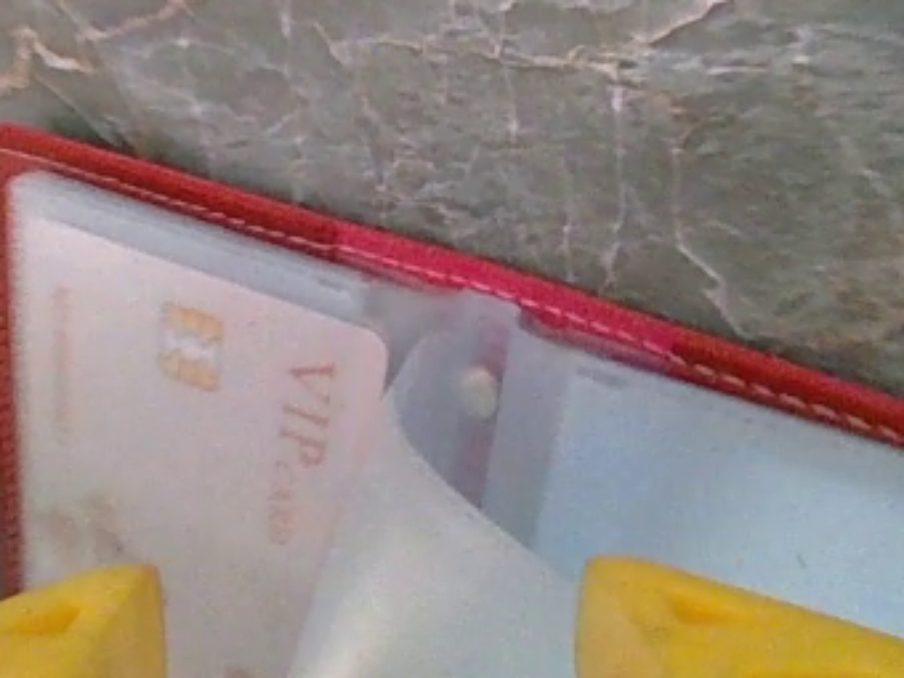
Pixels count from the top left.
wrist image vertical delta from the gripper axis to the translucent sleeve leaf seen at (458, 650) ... 4 cm down
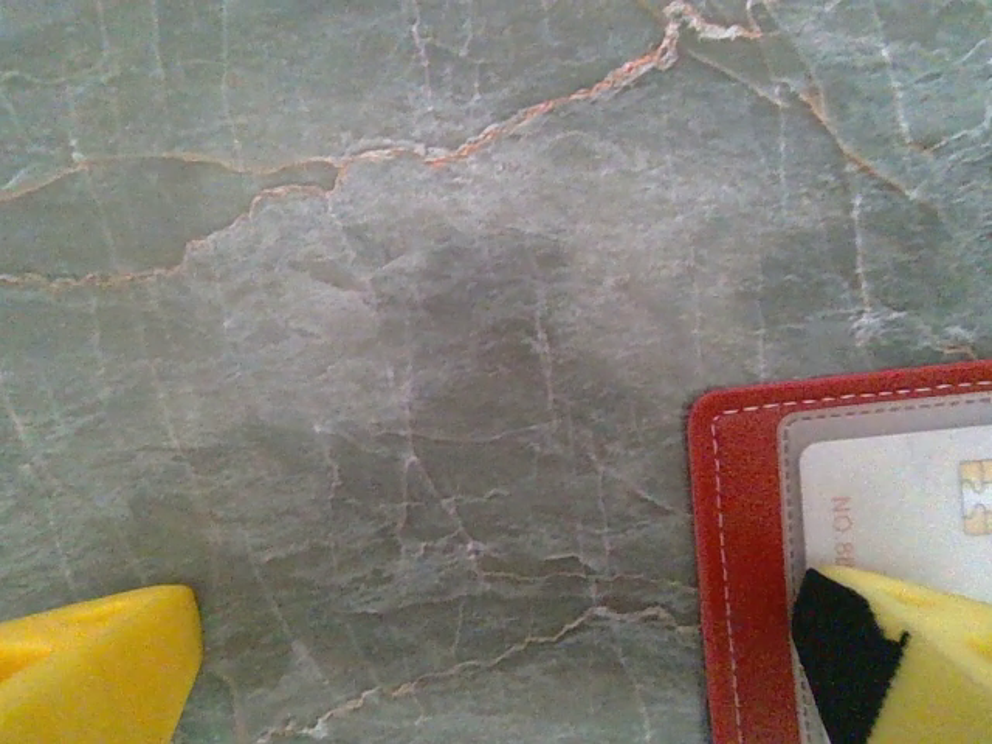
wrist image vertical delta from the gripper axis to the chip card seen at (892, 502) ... 1 cm up
